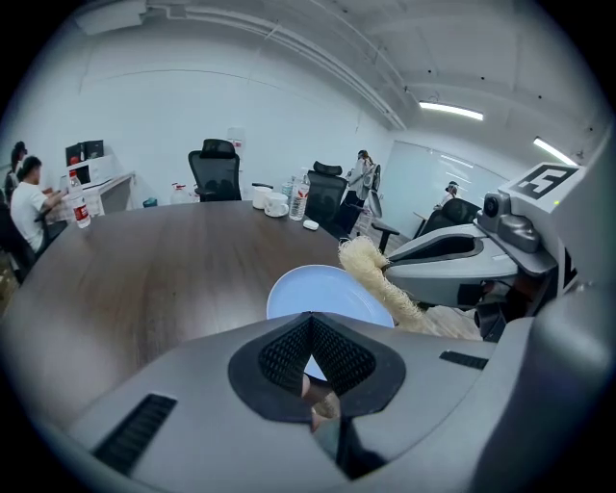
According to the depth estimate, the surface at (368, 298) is 332 millimetres from the camera.
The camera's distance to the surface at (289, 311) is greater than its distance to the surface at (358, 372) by 215 millimetres.
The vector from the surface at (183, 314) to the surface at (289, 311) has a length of 204 millimetres.
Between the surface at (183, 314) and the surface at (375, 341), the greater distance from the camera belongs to the surface at (183, 314).
